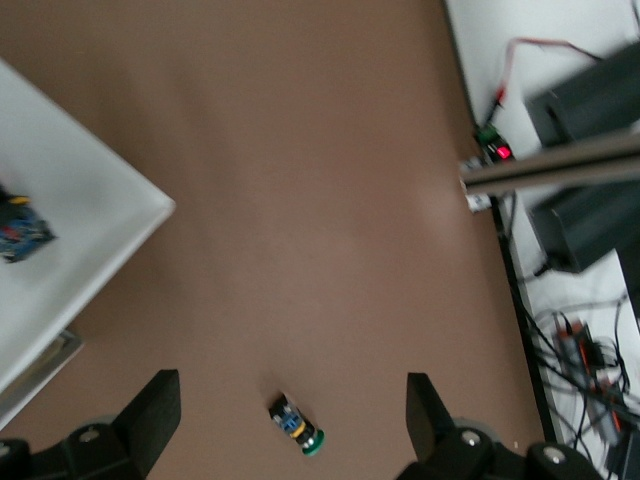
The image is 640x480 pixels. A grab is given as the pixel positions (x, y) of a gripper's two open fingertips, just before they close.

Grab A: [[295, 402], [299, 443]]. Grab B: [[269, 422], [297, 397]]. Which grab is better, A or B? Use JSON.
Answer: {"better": "B", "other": "too_narrow"}

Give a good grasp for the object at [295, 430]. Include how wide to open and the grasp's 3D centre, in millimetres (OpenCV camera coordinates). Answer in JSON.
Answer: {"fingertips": [[282, 435], [309, 407]], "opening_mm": 51, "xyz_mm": [-36, 246, 528]}

